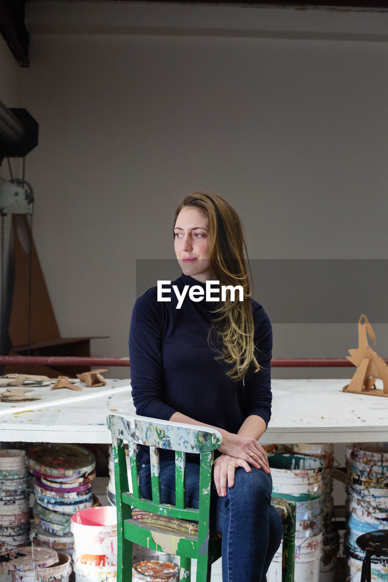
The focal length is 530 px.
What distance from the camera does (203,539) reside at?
116cm

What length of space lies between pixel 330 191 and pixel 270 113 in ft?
3.29

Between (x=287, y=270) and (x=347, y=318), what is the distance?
806mm

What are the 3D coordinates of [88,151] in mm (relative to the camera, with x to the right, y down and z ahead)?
(-1065, -1405, 5355)

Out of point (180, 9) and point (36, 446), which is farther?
point (180, 9)

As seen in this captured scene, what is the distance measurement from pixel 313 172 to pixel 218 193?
1.00 metres

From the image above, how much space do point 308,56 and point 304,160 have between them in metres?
1.06

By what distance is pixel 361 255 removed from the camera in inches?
219

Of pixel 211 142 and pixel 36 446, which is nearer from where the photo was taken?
pixel 36 446

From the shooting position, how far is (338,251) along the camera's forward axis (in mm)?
5504

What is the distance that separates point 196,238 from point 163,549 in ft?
2.61

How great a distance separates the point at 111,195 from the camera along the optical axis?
212 inches

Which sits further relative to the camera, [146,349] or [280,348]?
[280,348]

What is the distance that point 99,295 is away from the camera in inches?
212

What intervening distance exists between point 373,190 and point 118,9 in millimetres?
3091

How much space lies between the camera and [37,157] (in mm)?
5301

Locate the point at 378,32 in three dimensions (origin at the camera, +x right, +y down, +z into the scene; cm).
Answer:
(182, -256, 527)

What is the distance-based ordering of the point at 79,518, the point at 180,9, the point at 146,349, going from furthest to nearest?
the point at 180,9
the point at 79,518
the point at 146,349

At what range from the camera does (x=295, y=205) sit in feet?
18.0

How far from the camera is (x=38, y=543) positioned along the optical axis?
2.16 meters

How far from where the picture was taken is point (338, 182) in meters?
5.52

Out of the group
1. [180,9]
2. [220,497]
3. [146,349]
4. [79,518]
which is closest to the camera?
[220,497]

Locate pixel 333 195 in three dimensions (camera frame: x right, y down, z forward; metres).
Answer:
(1.44, -0.99, 5.52)
